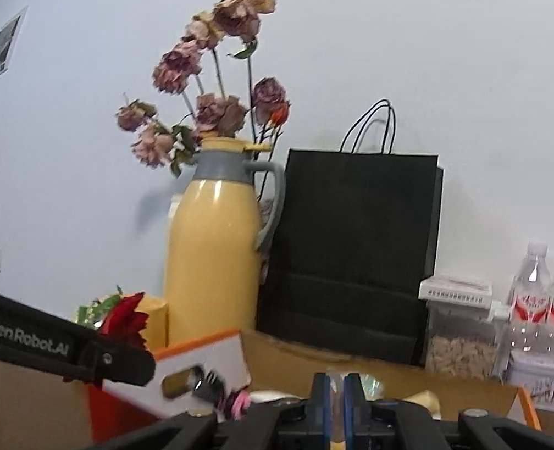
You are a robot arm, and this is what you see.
**I need to know if the point at x=44, y=273 is closer than 500 mm to the camera.
[A] Yes
[B] No**
B

**Less than 670 mm between the lens and the point at x=66, y=403?
[A] No
[B] Yes**
B

**distance from camera to the point at x=487, y=143?
[A] 615 mm
[B] 1178 mm
[C] 167 mm
[D] 321 mm**
A

